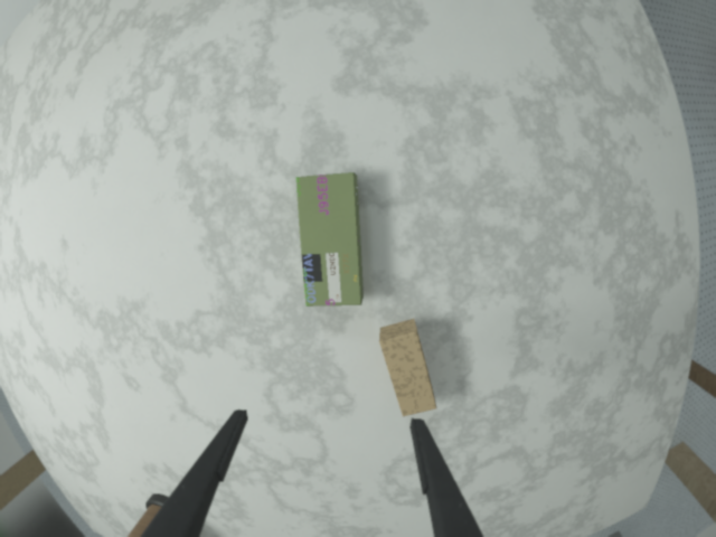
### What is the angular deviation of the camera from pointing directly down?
12°

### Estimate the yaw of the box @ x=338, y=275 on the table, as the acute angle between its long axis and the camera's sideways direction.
87°

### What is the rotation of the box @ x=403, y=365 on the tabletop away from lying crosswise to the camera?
73°

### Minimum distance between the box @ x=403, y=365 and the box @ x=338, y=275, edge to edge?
2.9 cm

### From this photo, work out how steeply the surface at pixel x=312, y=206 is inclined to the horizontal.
0°

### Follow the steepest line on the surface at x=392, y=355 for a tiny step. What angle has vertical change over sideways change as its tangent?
0°

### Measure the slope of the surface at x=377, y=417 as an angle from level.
0°

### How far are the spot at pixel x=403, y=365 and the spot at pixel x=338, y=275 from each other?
8.3 cm

